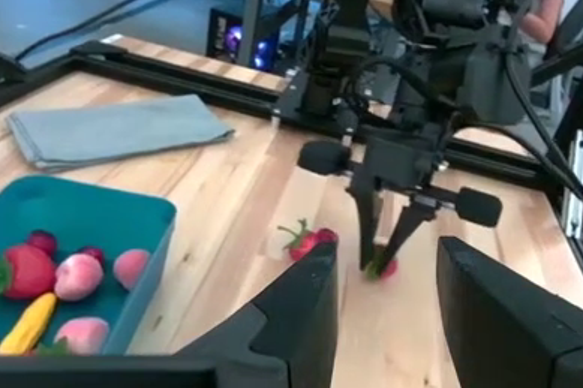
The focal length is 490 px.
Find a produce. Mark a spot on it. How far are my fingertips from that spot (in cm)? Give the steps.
Where the fingertips would meet: pixel (385, 260), depth ≈ 11.0 cm
Produce: pixel (21, 276), depth ≈ 34.6 cm
Forward = object depth - fingertip depth = 34.6 - 11.0 = 23.6 cm
Right of the fingertips ≈ -23.9 cm
Down from the fingertips ≈ 5.4 cm
Distance = √(forward² + right² + down²) = √(23.6² + (-23.9)² + 5.4²) = 34.0 cm
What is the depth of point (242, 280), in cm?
43.3
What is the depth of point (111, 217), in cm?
39.8
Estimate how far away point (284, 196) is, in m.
0.561
